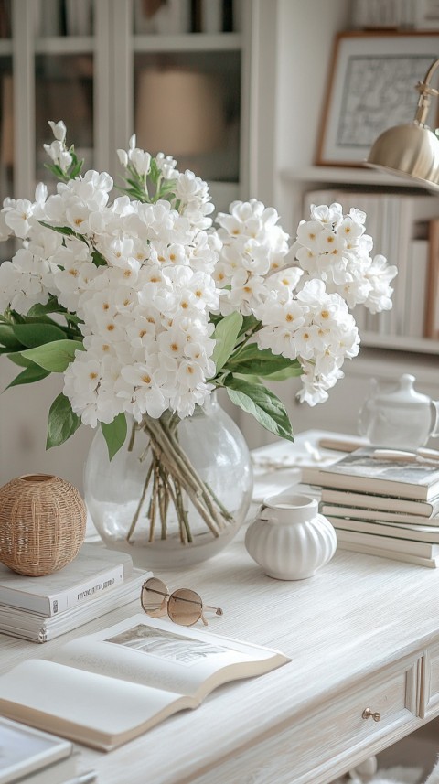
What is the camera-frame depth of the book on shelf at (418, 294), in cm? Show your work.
Edge pixels: (419, 240), (413, 338)
Real size across the line of sight: about 24.5 cm
Apparent size = sqrt((419 - 413)^2 + (338 - 240)^2) = 98 px
Focal length: about 1650 px
Depth = focal length * real size / apparent size = 1650 * 24.5 / 98 = 412.5 cm
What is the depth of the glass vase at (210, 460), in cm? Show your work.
Edge pixels: (210, 397), (210, 558)
Real size across the line of sight: about 24.8 cm
Apparent size = 558 - 397 = 161 px
Depth = focal length * real size / apparent size = 1650 * 24.8 / 161 = 254.2 cm
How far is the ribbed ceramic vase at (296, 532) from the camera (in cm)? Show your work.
Edge pixels: (245, 537), (337, 537)
Real size across the line of sight: about 14.0 cm
Apparent size = 337 - 245 = 92 px
Depth = focal length * real size / apparent size = 1650 * 14.0 / 92 = 251.1 cm
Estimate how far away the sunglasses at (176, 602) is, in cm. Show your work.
Edge pixels: (141, 587), (222, 615)
Real size across the line of sight: about 12.2 cm
Apparent size = sqrt((222 - 141)^2 + (615 - 587)^2) = 86 px
Depth = focal length * real size / apparent size = 1650 * 12.2 / 86 = 234.1 cm
